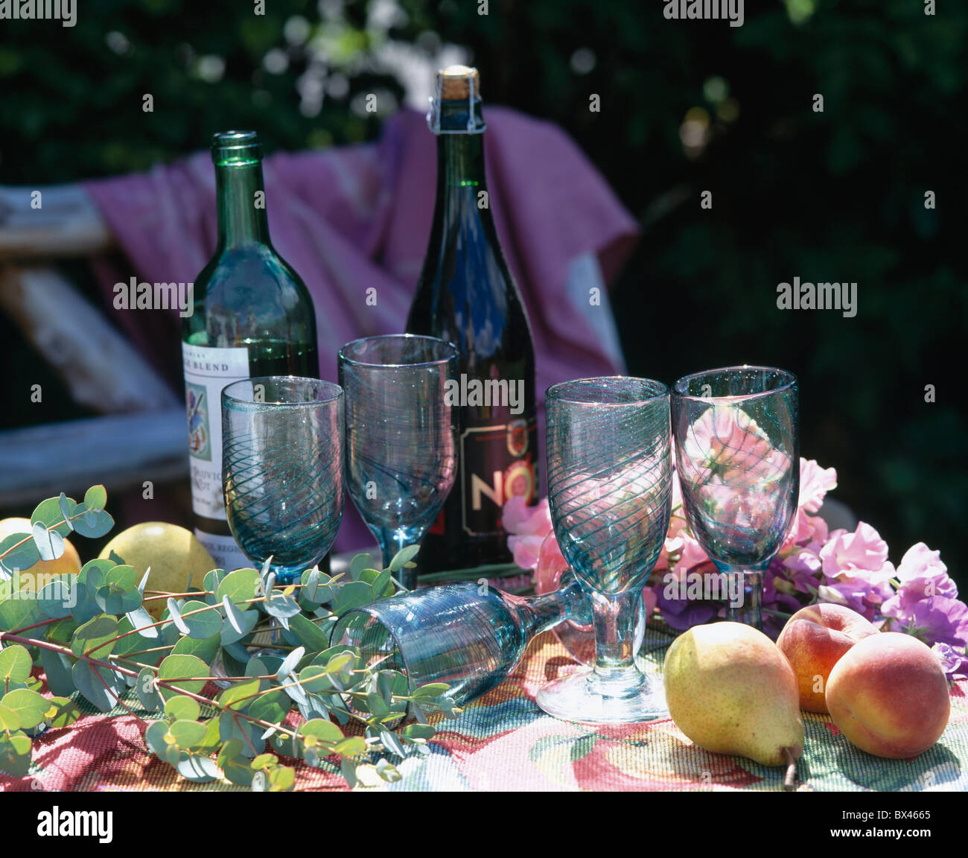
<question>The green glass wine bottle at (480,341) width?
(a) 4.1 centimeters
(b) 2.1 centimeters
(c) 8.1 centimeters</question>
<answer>(c)</answer>
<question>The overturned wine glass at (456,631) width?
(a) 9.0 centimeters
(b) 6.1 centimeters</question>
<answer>(b)</answer>
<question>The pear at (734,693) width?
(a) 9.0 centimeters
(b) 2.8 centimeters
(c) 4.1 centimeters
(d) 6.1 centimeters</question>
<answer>(d)</answer>
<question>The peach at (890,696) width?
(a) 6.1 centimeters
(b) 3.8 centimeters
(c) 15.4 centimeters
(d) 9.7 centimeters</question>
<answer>(a)</answer>
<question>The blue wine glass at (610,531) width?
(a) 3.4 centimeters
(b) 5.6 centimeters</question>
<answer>(b)</answer>
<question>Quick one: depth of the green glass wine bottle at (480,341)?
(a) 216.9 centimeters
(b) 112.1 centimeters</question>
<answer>(b)</answer>
